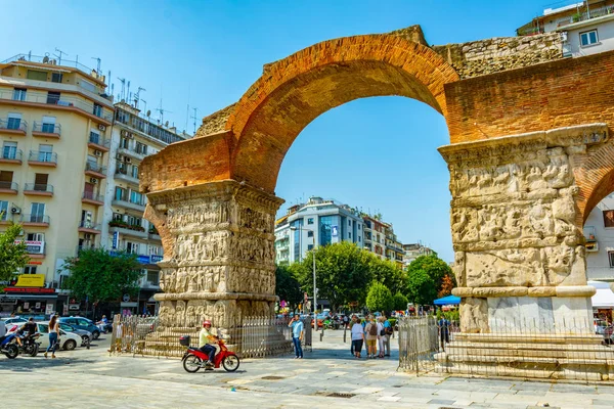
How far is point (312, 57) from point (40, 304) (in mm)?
27262

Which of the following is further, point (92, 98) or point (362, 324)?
point (92, 98)

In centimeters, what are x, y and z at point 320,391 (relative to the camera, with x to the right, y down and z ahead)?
(23, 304, 768)

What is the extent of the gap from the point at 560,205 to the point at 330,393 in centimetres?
551

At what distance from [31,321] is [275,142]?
9312 millimetres

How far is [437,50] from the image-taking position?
35.8 feet

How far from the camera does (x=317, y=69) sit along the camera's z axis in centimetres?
1205

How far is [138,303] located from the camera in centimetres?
3647

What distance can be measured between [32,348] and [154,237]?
24.9 metres

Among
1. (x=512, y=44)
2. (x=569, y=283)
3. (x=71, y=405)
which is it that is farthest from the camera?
(x=512, y=44)

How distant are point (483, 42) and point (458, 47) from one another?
0.52m

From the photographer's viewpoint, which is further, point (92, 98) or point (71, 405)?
point (92, 98)

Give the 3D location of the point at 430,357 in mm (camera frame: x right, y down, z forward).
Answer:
(2881, 3574, 11016)

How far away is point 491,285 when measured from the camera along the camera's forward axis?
9.17m

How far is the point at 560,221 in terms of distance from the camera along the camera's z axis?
8.84 meters

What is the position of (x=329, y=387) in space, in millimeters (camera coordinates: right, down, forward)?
(377, 3126, 8070)

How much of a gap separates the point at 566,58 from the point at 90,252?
96.9ft

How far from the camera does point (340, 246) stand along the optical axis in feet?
141

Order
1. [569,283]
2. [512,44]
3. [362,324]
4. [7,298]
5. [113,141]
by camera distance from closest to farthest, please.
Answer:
[569,283] → [512,44] → [362,324] → [7,298] → [113,141]

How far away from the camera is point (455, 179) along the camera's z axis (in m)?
10.0

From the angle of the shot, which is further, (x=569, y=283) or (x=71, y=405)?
(x=569, y=283)

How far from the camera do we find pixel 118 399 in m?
6.85

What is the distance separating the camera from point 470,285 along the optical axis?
30.6ft
